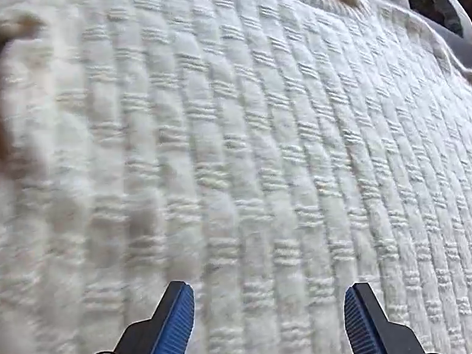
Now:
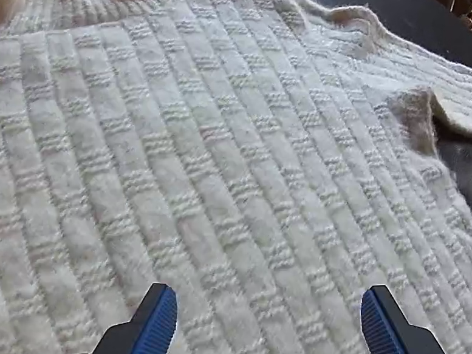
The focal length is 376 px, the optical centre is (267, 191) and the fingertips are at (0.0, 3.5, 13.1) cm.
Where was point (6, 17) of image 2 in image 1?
out of view
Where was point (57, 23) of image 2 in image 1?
out of view
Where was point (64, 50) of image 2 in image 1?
[308, 17]
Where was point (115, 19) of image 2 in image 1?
[338, 14]
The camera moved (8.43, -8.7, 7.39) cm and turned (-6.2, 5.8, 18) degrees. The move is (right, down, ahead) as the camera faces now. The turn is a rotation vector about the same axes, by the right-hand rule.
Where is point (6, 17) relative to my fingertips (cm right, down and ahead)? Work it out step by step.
Same point in image 1: out of view, so can't triangulate
Depth by eye ≈ 19.2 cm
Right of the camera ≈ -18.1 cm
Down from the camera ≈ -12.0 cm
From the fingertips = (right, down, depth) - fingertips = (-18.1, -12.0, 19.2) - (0.0, 3.5, 13.1) = (-18.1, -15.5, 6.1) cm
If I closed now, would that point be between the fingertips? no
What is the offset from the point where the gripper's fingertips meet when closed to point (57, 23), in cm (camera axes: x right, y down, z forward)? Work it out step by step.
Same point in image 1: out of view, so can't triangulate
Depth by eye ≈ 21.1 cm
Right of the camera ≈ -14.5 cm
Down from the camera ≈ -11.7 cm
From the fingertips = (right, down, depth) - fingertips = (-14.5, -11.7, 21.1) - (0.0, 3.5, 13.1) = (-14.5, -15.2, 8.0) cm
If I closed now, would that point be between the fingertips? no
